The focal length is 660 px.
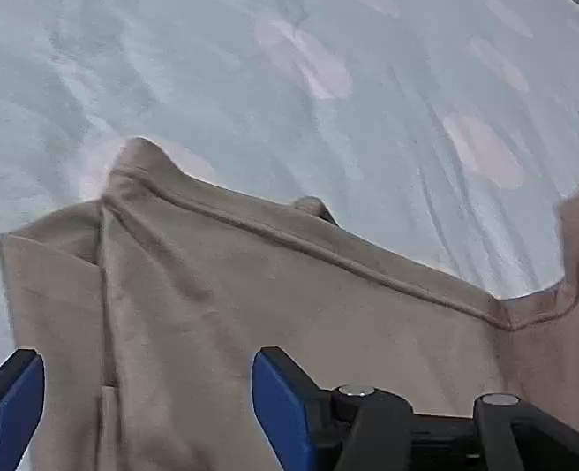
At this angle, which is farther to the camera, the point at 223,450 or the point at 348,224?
the point at 348,224

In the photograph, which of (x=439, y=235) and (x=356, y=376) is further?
(x=439, y=235)

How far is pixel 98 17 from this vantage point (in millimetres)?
325

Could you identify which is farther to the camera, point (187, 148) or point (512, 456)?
point (187, 148)

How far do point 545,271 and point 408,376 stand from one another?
6.80 inches

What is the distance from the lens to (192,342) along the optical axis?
219mm

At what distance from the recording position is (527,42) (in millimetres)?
706

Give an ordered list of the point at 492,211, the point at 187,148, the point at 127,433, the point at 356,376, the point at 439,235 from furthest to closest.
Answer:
the point at 492,211 → the point at 439,235 → the point at 187,148 → the point at 356,376 → the point at 127,433

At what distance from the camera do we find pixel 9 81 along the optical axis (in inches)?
10.38

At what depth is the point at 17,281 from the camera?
0.680ft

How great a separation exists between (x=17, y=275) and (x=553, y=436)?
0.177 meters

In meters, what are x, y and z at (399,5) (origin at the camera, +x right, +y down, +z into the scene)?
(0.103, -0.200, 0.559)

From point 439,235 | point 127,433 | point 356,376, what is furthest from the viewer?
point 439,235

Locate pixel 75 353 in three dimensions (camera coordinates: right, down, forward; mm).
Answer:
(-67, 38, 200)

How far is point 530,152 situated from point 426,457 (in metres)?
0.444

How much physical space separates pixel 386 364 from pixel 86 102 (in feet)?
0.566

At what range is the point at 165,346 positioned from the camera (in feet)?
0.693

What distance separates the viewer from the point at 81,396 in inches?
7.63

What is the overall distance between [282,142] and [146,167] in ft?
0.351

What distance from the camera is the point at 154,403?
0.196m

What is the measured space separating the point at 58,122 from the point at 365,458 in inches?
8.79

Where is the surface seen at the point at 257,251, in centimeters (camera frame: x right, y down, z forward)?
(-1.3, 0.6, 26.3)

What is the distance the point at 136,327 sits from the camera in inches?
8.21
